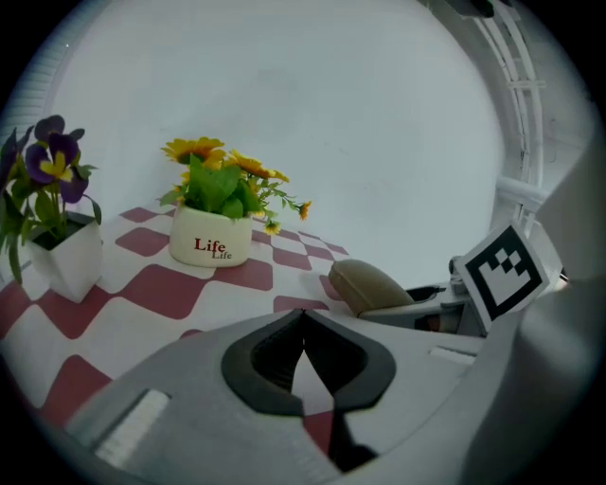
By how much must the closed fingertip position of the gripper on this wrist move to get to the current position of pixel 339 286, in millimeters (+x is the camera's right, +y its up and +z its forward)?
(42, -7, 75)

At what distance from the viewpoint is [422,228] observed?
63.1 centimetres

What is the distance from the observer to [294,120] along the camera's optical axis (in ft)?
1.132

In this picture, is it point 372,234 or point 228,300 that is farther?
point 372,234

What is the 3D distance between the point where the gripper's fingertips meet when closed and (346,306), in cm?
12.9

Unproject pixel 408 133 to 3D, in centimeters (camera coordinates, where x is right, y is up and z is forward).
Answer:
(42.6, 43.9, 41.0)

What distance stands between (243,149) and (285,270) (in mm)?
363

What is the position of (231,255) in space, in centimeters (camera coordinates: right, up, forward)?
(-9.6, -1.8, 18.1)

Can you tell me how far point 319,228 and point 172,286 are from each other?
0.442 m

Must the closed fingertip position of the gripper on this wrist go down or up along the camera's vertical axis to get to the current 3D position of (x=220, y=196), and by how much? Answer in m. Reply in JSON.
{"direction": "up", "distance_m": 0.106}

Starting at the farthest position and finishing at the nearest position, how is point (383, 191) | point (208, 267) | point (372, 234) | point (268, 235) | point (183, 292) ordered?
point (372, 234) > point (383, 191) > point (268, 235) > point (208, 267) > point (183, 292)

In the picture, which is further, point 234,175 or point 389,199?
point 389,199

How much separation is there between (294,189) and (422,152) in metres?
0.597

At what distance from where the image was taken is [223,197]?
15.0cm

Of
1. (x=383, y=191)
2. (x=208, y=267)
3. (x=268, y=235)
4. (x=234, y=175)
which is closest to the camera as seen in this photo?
(x=234, y=175)

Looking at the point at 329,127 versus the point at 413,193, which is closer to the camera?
the point at 329,127

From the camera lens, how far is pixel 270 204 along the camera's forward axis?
43.1 centimetres

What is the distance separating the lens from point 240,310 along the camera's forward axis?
0.457ft

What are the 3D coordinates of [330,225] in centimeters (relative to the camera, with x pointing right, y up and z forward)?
(10.3, 5.9, 50.9)

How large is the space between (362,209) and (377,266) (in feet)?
1.038

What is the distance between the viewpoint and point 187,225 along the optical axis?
5.55 inches

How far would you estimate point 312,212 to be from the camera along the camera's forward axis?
47.4 centimetres

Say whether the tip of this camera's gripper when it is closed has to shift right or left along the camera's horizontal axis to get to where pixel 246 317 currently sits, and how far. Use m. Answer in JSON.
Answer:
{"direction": "left", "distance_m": 0.066}

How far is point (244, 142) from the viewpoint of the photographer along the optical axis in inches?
13.57

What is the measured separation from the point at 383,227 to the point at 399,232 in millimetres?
116

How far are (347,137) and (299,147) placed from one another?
16.6 cm

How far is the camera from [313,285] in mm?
234
